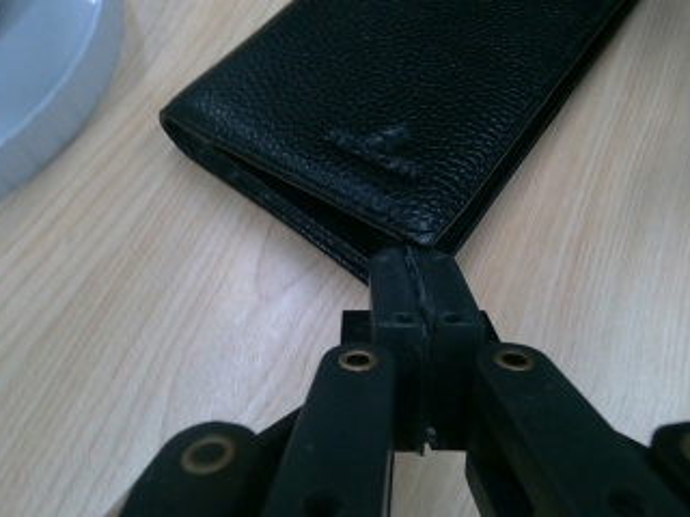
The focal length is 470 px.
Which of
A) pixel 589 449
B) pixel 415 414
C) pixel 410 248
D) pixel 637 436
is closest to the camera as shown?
pixel 589 449

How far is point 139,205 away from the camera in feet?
0.472

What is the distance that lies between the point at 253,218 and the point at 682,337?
0.441ft

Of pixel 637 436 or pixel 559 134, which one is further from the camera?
pixel 559 134

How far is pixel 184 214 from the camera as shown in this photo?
14.4cm

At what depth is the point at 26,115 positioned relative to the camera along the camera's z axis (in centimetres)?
13.9

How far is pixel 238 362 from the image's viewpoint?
128mm

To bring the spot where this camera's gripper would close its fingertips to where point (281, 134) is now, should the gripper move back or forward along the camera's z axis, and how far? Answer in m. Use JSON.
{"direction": "forward", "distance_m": 0.019}

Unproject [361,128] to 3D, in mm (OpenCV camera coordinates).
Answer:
(4, -33, 119)

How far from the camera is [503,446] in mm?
63

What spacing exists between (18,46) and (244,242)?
0.309 feet

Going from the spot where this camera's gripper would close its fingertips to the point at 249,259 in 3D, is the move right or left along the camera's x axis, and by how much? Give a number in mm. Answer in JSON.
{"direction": "left", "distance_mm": 42}

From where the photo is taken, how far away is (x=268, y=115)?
0.135 meters

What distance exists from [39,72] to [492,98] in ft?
0.452

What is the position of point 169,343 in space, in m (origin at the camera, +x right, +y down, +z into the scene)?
(-0.048, 0.023, 0.129)

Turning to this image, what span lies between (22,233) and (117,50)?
7.1 cm

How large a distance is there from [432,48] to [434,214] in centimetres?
7.4

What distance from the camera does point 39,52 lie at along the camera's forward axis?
0.147 meters

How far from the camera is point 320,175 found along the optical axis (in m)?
0.109

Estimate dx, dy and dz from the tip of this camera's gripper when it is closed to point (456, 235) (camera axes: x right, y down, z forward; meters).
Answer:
(0.017, -0.014, 0.014)

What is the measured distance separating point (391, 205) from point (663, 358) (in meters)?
0.098

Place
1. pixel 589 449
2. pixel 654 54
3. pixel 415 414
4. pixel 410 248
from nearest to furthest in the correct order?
pixel 589 449, pixel 415 414, pixel 410 248, pixel 654 54

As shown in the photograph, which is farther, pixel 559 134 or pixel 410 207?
pixel 559 134

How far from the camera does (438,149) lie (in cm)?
11.6

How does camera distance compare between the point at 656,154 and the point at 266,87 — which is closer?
the point at 266,87

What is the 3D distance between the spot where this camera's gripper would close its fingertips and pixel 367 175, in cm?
2.8

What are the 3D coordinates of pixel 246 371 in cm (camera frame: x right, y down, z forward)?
(-2.6, 3.1, 12.7)
